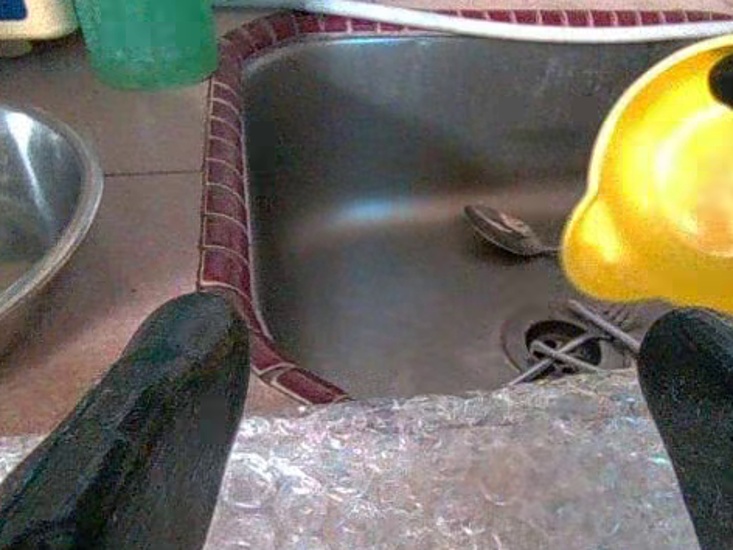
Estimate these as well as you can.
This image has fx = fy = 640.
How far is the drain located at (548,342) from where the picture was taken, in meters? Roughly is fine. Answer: 0.42
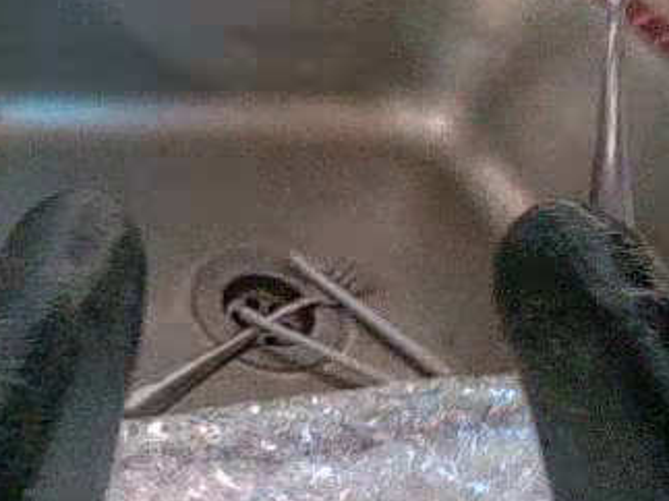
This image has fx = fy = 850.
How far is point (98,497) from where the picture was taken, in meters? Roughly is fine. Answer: 0.08
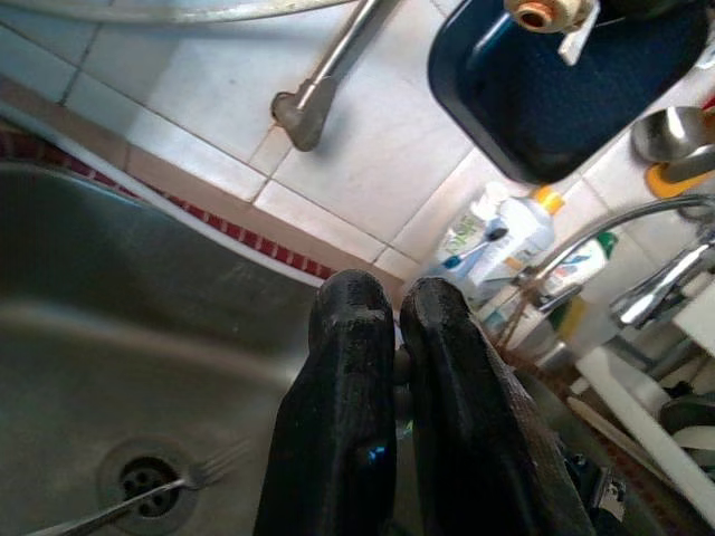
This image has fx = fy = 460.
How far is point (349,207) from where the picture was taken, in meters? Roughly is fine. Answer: 0.56
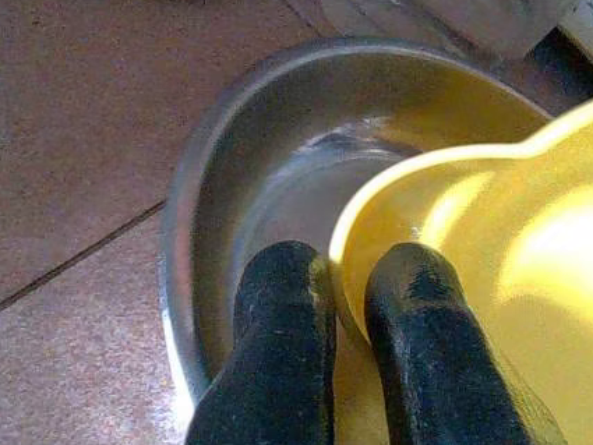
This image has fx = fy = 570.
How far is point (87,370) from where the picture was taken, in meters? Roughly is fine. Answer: 0.12
